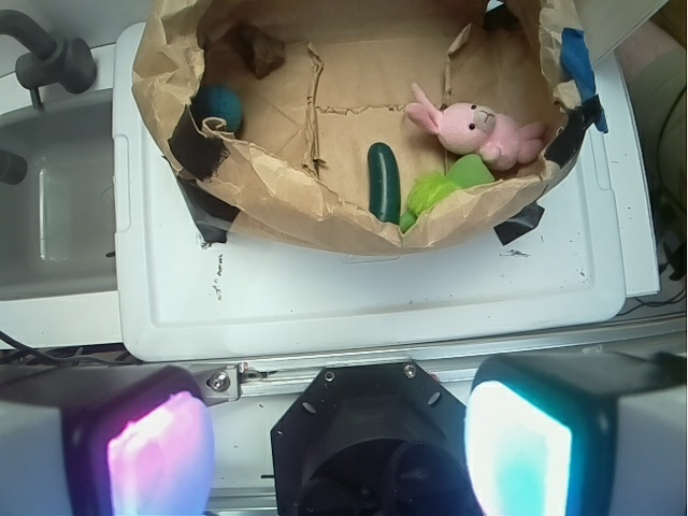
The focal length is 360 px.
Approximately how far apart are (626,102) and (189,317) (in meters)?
0.409

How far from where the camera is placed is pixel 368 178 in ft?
0.907

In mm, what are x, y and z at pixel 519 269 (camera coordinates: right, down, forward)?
(151, 5, 272)

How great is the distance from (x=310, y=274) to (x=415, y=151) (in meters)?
0.127

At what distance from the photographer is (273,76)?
0.946ft

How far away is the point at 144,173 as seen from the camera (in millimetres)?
291

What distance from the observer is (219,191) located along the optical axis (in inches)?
7.11

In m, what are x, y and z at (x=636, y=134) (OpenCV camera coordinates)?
(0.265, -0.110, 0.276)

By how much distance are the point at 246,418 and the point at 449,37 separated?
1.158ft

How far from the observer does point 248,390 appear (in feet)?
0.900

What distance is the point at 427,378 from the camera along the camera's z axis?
25.7cm

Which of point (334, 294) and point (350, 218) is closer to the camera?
point (350, 218)

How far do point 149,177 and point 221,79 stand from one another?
0.332 ft

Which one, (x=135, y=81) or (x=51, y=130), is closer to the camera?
(x=135, y=81)

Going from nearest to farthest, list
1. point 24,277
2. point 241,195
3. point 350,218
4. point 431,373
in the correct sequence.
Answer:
1. point 350,218
2. point 241,195
3. point 431,373
4. point 24,277

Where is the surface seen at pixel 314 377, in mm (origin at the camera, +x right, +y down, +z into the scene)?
(-10, 88, 272)

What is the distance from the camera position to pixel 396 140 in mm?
277

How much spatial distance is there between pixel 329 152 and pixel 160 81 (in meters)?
0.134

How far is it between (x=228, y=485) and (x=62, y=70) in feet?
1.258

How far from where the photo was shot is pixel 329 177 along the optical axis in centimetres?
27.8

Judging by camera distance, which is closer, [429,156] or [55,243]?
[429,156]

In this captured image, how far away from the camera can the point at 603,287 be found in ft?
0.877

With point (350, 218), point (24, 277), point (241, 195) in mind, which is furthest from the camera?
point (24, 277)
